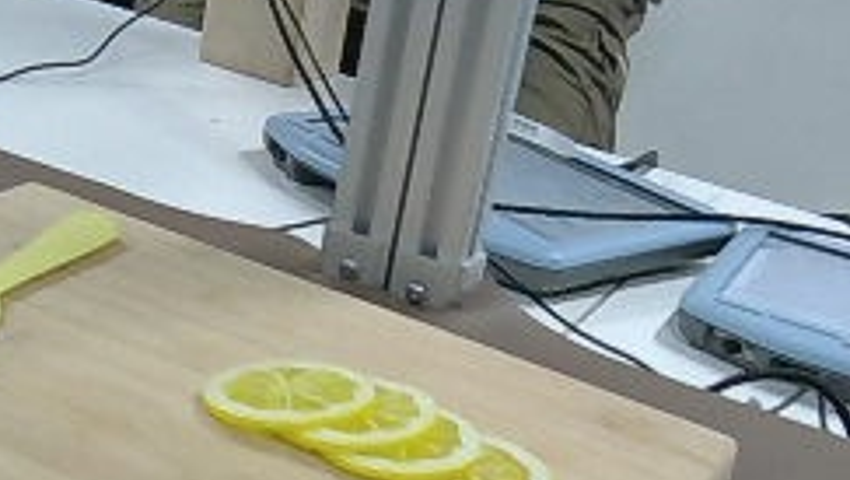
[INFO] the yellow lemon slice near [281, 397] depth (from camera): 22 inches
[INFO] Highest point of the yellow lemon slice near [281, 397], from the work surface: 1 inch
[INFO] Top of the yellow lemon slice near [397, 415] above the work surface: 1 inch
